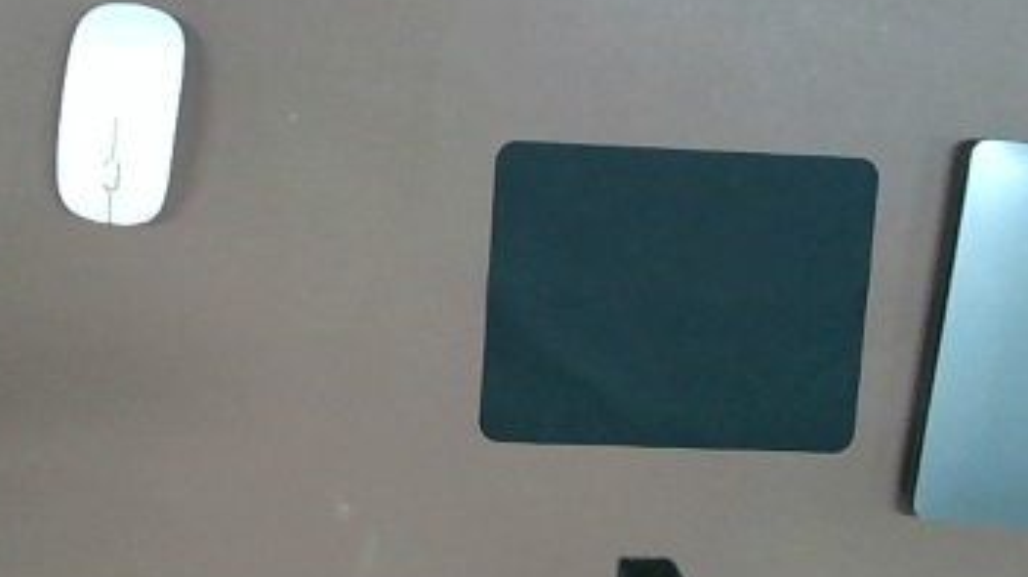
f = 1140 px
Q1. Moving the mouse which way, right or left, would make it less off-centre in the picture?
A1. Right

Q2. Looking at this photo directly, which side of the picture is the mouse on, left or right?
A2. Left

